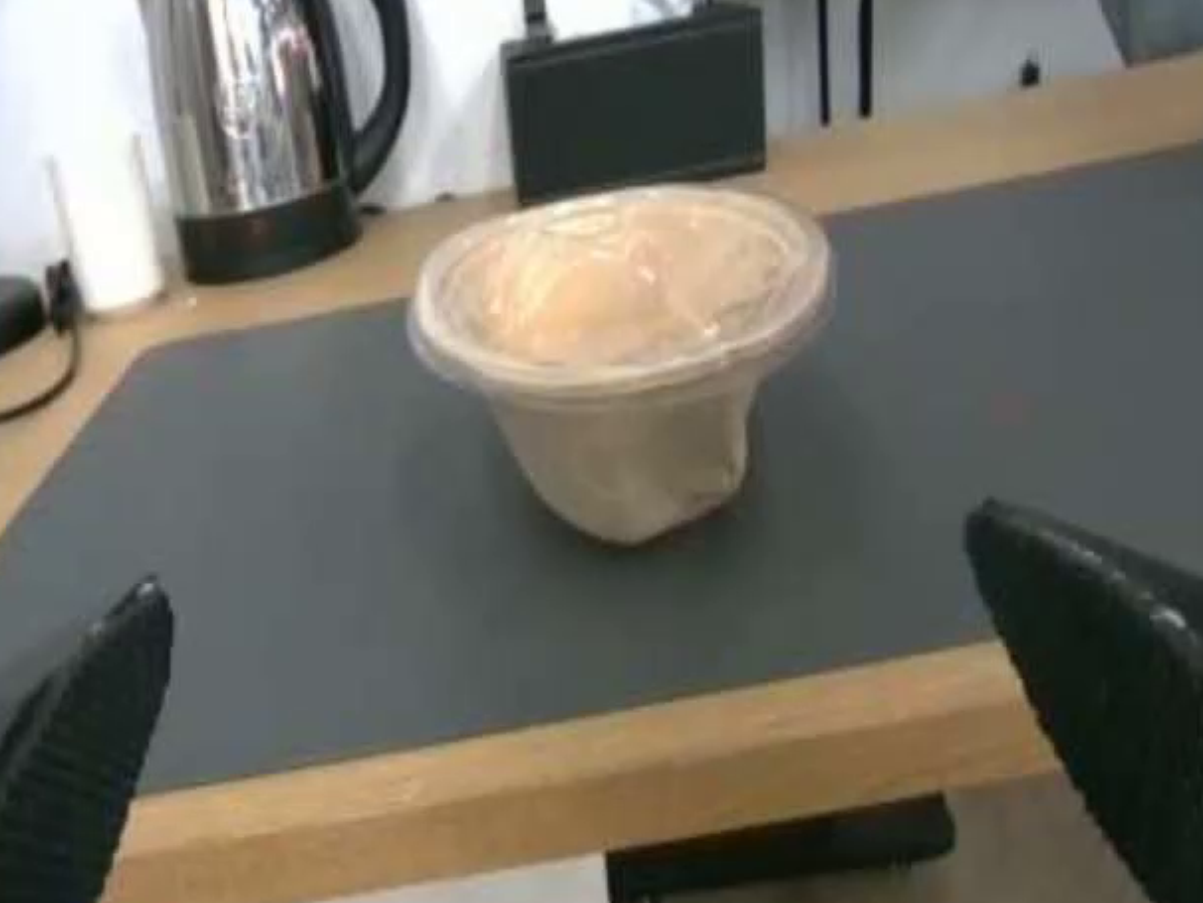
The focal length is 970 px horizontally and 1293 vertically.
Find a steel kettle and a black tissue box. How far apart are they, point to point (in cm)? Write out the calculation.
Steel kettle: pixel (267, 157), depth ≈ 72.2 cm
Black tissue box: pixel (652, 102), depth ≈ 73.5 cm
Difference across the image ≈ 29.2 cm
Depth difference = 73.5 − 72.2 = 1.3 cm
Distance = √(difference across the image² + depth difference²) = √(29.2² + 1.3²) = 29.2 cm
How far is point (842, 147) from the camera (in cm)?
77.7
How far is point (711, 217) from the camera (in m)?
0.41
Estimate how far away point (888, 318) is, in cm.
46.0
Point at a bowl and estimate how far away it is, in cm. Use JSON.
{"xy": [513, 310], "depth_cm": 41.2}
